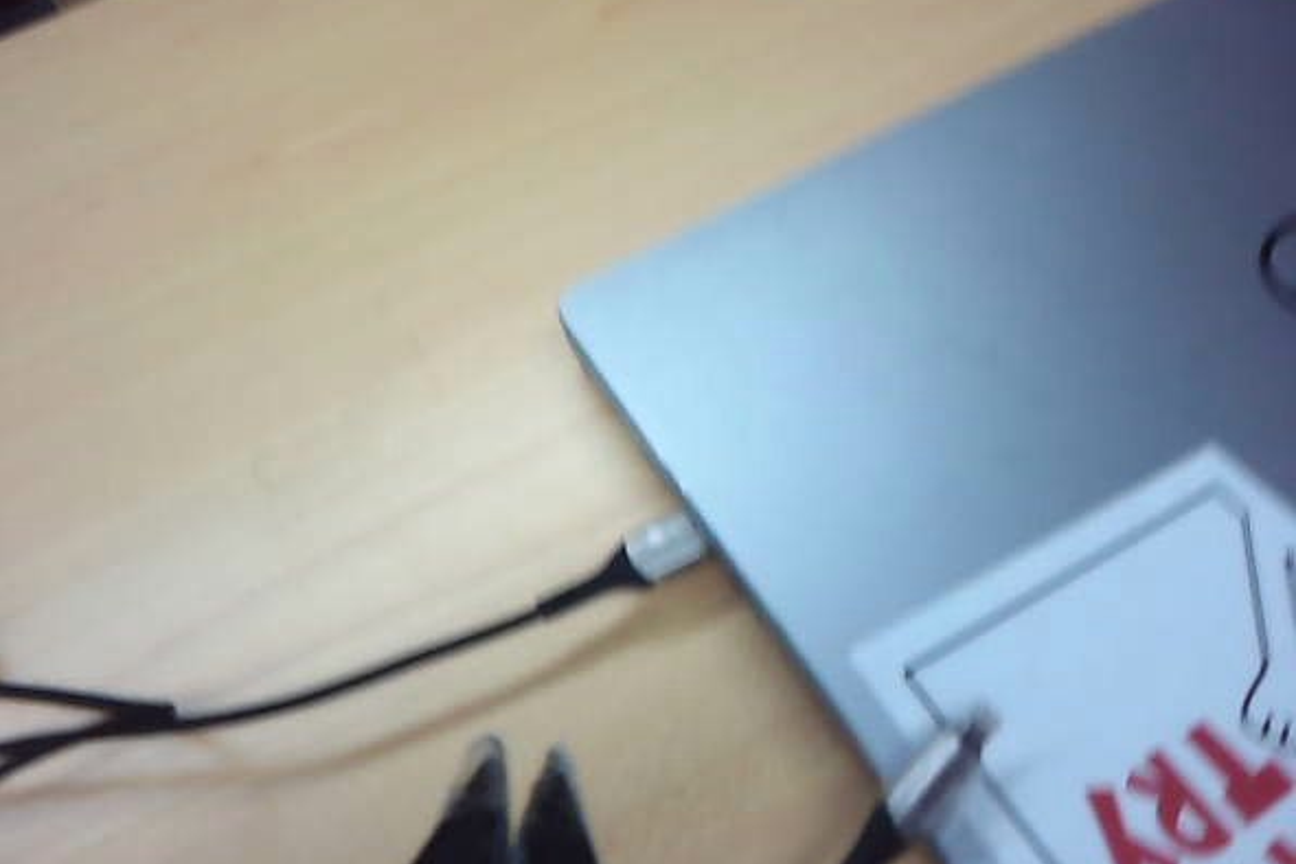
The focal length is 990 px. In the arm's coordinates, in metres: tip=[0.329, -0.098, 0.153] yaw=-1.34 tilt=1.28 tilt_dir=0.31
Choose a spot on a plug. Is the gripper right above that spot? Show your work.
Plug: pixel (661, 549)
Where the gripper would land: below the picture
Error right in the picture ≈ -0.004 m
Error up in the picture ≈ 0.094 m
Picture right, in the arm's axes = (cos(yaw), sin(yaw)) = (cos(-1.34), sin(-1.34)) = (0.229, -0.973)
Picture up, in the arm's axes = (-sin(yaw), cos(yaw)) = (0.973, 0.229)
Move = error right · picture right + error up · picture up = -0.004 · (0.229, -0.973) + 0.094 · (0.973, 0.229) = (0.091, 0.025) m
Goal = tip + move = (0.329, -0.098) + (0.091, 0.025) = (0.420, -0.073) m
Distance to move = √(0.091² + 0.025²) = 0.094 m
Lined up (within 0.02 m)? 0.094 ≥ 0.02, so no
